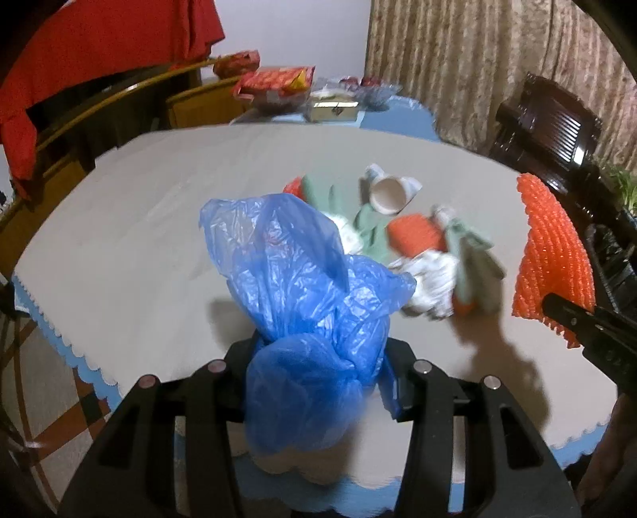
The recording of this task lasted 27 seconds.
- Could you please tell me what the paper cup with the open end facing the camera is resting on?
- The paper cup is resting on the table with the pale top.
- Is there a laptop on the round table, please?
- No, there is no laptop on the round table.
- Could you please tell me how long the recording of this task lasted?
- 27 seconds
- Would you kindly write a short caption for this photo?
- Robot grippers at a cluttered round table
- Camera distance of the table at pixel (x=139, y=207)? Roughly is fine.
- 32 cm
